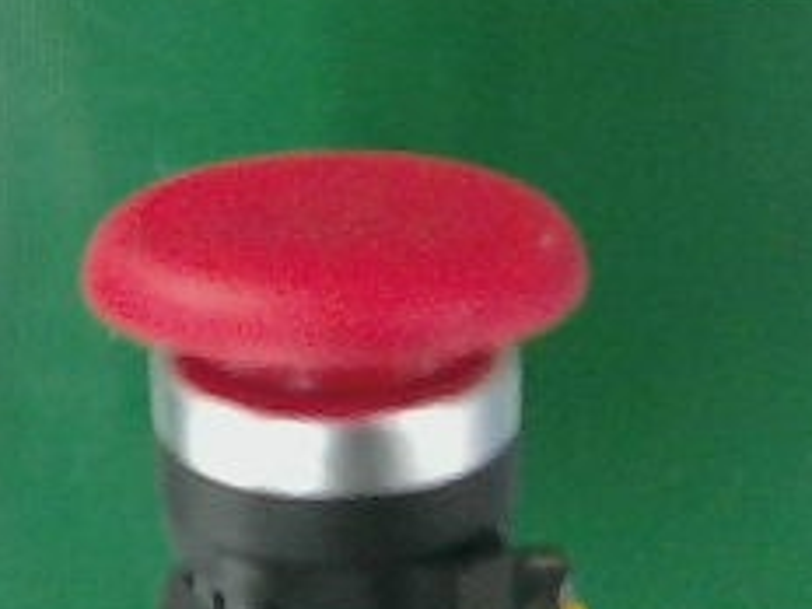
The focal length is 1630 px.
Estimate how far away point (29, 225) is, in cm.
20.2
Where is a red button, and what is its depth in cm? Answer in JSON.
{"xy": [306, 278], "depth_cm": 13.2}
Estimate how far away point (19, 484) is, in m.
0.207
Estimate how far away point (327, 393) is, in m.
0.133
